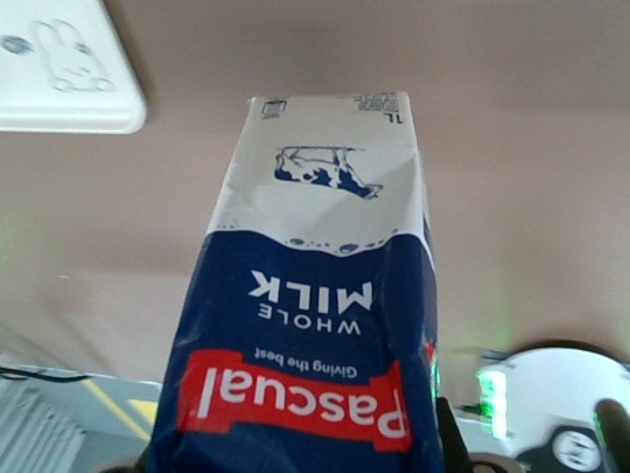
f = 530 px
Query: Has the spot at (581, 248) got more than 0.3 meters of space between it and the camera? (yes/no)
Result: yes
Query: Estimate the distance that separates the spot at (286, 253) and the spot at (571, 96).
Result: Approximately 0.30 meters.
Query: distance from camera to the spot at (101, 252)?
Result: Depth: 0.67 meters.
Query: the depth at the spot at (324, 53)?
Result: Looks like 0.39 meters.
